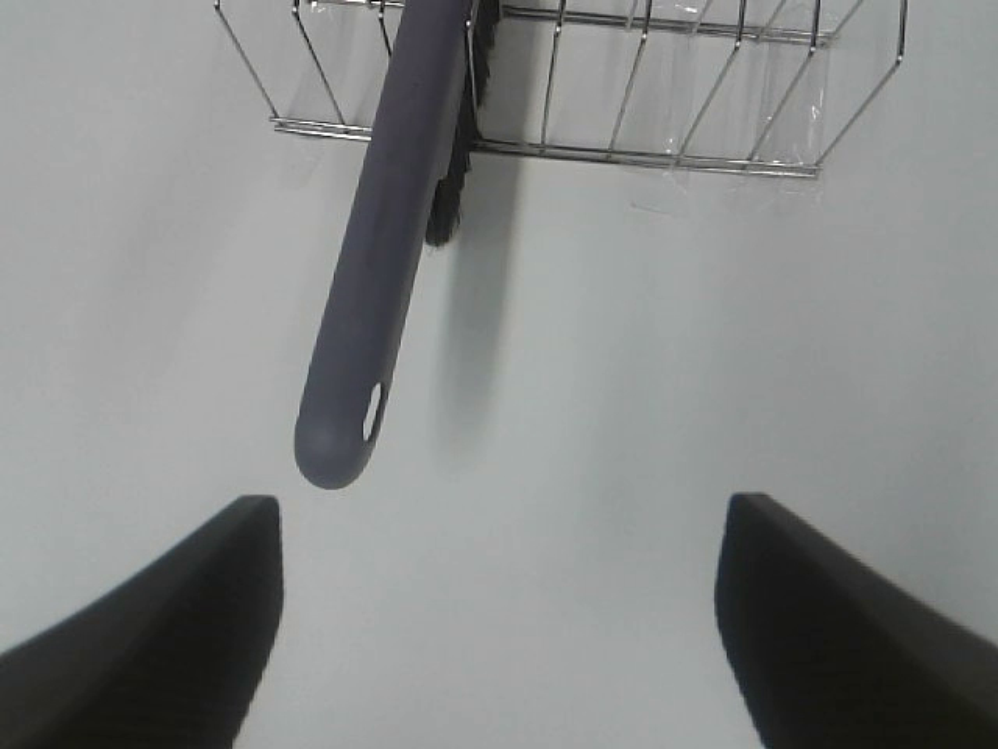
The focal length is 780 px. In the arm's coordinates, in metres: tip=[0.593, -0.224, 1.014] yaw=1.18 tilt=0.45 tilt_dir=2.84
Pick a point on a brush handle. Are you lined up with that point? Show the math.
Brush handle: pixel (407, 159)
Where the gripper would land: (509, 451)
Error right in the image ≈ -0.040 m
Error up in the image ≈ 0.118 m
Image right, in the arm's axes = (cos(yaw), sin(yaw)) = (cos(1.18), sin(1.18)) = (0.381, 0.925)
Image up, in the arm's axes = (-sin(yaw), cos(yaw)) = (-0.925, 0.381)
Move = error right * image right + error up * image up = -0.040 * (0.381, 0.925) + 0.118 * (-0.925, 0.381) = (-0.124, 0.008) m
Goal = tip + move = (0.593, -0.224) + (-0.124, 0.008) = (0.469, -0.216) m
Length of the move = sqrt((-0.124)^2 + 0.008^2) = 0.124 m
Lined up (within 0.02 m)? 0.124 >= 0.02, so no
